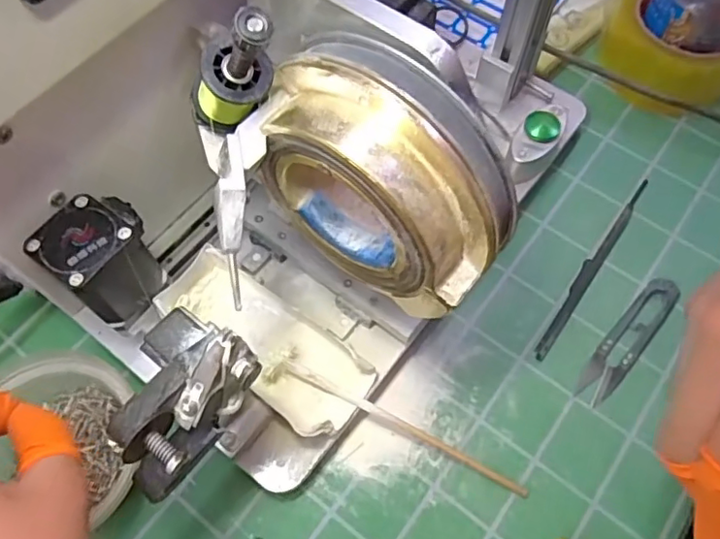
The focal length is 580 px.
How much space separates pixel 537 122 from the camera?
0.38m

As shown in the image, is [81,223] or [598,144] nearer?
[81,223]

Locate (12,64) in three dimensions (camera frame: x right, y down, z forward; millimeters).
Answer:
(-120, -71, 200)

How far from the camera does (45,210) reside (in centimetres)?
29.4

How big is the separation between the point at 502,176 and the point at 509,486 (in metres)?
0.20

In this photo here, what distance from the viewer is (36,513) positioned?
0.663 ft

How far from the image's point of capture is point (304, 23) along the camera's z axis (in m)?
0.23

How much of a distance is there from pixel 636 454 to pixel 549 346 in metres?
0.08

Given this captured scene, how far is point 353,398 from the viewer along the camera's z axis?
331 millimetres

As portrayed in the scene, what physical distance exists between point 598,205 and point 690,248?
0.218 feet

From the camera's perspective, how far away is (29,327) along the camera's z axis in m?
0.38

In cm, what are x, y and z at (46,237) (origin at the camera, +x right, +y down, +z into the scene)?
(-15.3, -1.6, 28.3)

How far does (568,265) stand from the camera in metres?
0.40

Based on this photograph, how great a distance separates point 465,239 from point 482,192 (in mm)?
27

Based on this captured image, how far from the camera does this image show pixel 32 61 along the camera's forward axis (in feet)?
0.67

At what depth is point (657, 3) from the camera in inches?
16.12

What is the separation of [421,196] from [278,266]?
0.18m

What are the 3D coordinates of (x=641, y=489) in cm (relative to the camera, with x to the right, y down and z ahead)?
(16.4, 12.8, 33.7)

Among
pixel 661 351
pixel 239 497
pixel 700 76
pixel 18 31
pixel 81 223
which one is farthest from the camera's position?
pixel 700 76

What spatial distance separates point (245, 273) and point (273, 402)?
8.4 cm

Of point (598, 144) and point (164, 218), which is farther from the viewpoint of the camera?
point (598, 144)

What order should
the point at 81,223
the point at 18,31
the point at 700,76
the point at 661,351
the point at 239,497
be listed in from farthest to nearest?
1. the point at 700,76
2. the point at 661,351
3. the point at 239,497
4. the point at 81,223
5. the point at 18,31
